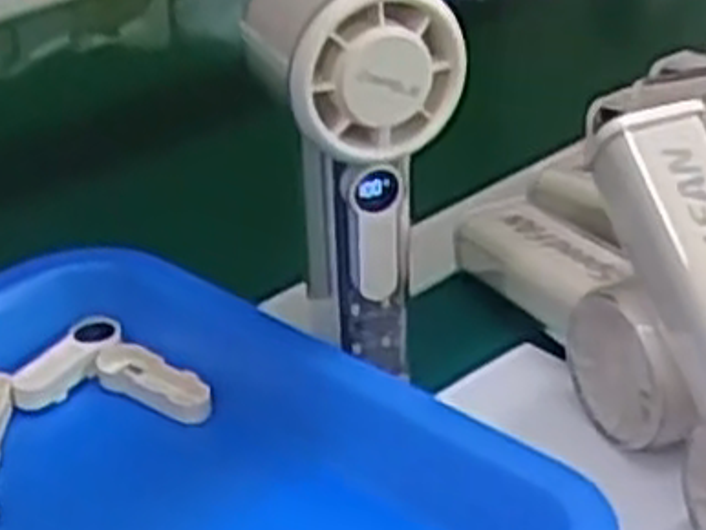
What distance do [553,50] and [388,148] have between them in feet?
2.891

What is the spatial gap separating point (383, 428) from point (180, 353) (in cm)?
10.1

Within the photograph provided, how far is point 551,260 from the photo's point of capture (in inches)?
19.37

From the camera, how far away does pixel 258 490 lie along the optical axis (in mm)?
433

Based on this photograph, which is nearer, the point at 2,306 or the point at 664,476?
the point at 664,476

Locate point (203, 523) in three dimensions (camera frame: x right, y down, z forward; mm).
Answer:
(-49, 85, 433)

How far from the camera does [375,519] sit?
1.345 ft

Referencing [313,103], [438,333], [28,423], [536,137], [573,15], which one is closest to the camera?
[313,103]

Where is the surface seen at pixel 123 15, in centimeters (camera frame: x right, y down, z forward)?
(-16.8, -18.2, 98.5)

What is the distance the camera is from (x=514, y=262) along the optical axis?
506mm

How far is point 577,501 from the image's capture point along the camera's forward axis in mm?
372

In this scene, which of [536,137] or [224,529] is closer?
[224,529]

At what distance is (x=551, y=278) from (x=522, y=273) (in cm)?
1.6

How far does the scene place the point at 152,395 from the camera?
47.3cm

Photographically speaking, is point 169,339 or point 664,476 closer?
point 664,476

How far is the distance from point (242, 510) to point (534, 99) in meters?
0.950

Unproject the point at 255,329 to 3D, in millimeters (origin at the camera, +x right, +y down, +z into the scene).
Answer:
(-35, 23, 469)

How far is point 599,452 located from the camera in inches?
17.64

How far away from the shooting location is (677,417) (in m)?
0.411

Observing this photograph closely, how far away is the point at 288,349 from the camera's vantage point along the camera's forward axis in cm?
45.3

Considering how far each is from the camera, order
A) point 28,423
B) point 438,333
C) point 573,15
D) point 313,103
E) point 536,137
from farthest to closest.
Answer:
point 536,137 → point 573,15 → point 438,333 → point 28,423 → point 313,103

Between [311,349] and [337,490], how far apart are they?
5.1 centimetres

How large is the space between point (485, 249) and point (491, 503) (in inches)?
6.34
